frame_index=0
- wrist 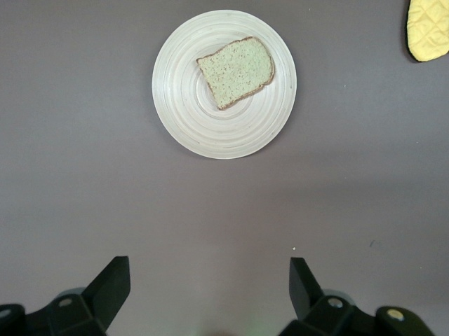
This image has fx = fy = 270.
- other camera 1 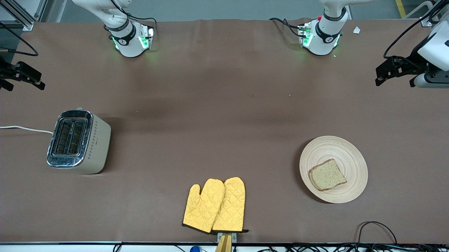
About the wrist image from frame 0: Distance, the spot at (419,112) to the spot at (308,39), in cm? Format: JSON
{"result_cm": 30.0}

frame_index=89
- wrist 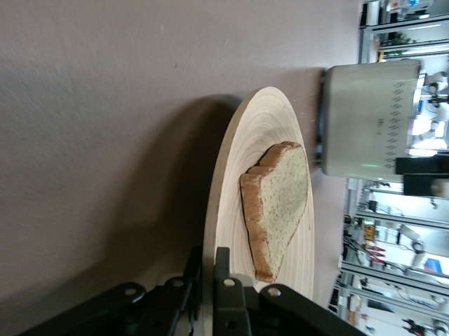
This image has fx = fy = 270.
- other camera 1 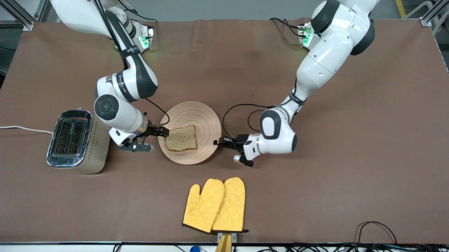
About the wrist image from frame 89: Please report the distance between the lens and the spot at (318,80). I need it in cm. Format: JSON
{"result_cm": 56.1}

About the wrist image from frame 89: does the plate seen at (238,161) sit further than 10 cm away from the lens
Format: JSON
{"result": true}

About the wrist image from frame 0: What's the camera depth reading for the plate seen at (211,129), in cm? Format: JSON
{"result_cm": 61.0}

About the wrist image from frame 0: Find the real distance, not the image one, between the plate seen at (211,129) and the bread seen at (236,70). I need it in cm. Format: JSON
{"result_cm": 13.6}

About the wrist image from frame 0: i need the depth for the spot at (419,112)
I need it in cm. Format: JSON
{"result_cm": 60.4}

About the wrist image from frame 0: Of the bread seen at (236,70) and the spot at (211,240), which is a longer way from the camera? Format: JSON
{"result": "spot at (211,240)"}

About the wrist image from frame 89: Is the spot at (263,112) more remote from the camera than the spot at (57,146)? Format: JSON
{"result": true}

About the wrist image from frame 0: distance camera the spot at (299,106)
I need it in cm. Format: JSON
{"result_cm": 61.2}

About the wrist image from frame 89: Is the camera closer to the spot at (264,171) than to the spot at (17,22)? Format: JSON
{"result": false}

